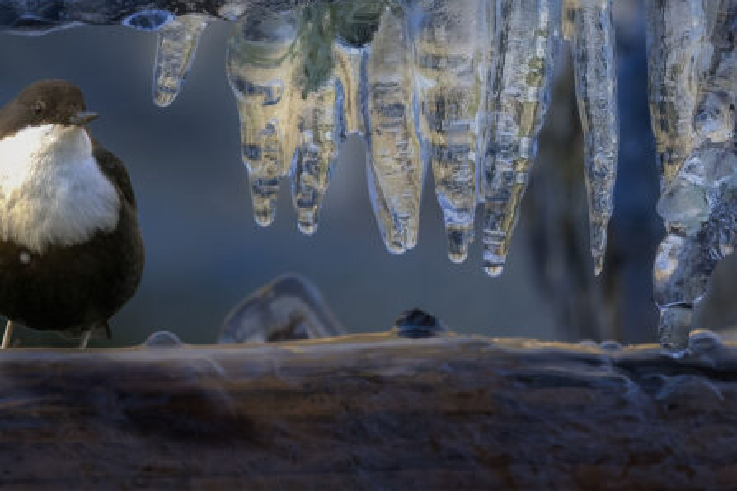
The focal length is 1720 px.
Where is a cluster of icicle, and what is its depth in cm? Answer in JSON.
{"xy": [422, 91], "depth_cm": 79.7}
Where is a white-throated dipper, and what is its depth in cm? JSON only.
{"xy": [43, 216], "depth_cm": 93.3}
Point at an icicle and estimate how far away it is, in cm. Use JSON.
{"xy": [594, 89], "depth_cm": 79.9}
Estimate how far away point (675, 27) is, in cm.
79.3
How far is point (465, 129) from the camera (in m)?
0.79
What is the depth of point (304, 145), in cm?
82.6
